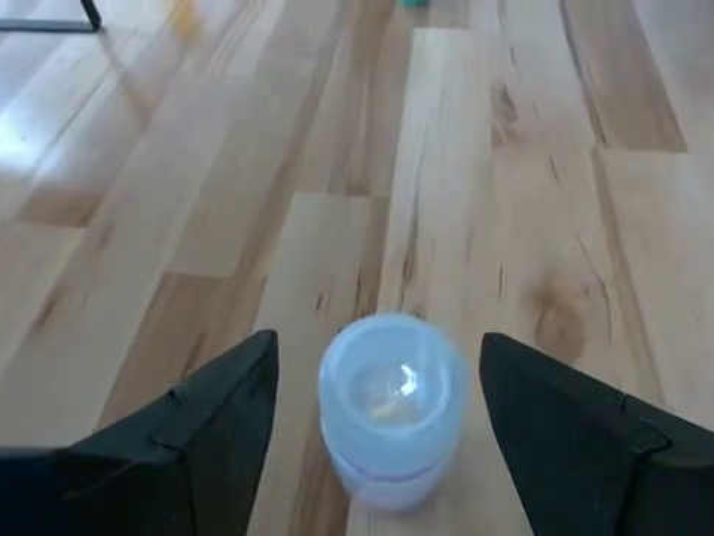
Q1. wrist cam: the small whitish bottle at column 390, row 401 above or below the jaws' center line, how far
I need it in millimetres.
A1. 5 mm down.

